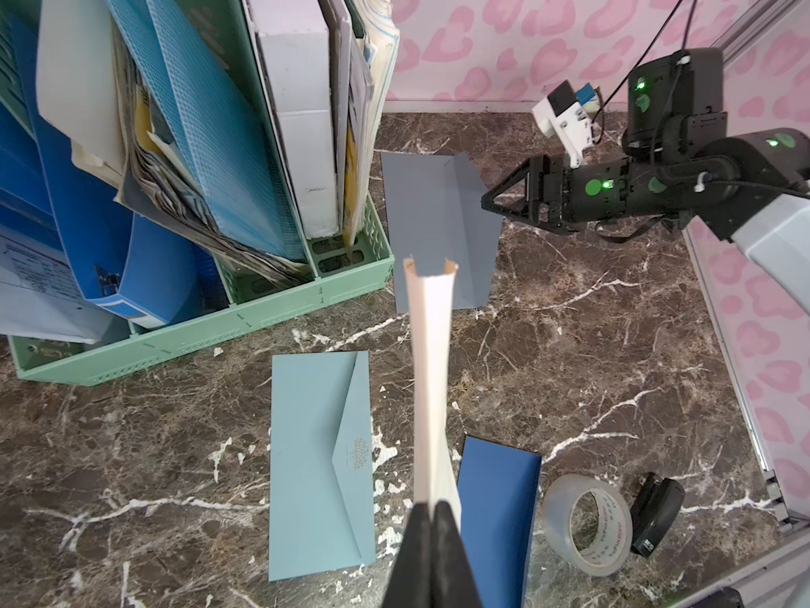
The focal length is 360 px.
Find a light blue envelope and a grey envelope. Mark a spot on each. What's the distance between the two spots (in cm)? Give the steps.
Light blue envelope: at (322, 462), depth: about 40.2 cm
Grey envelope: at (439, 222), depth: about 50.3 cm
Difference in the image plane: about 30.8 cm
Depth difference = 50.3 - 40.2 = 10.1 cm
Straight-line distance = sqrt(difference in the image plane^2 + depth difference^2) = sqrt(30.8^2 + 10.1^2) = 32.4 cm
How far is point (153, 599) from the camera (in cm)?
34.2
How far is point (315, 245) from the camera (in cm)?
45.3
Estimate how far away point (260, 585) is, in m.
0.37
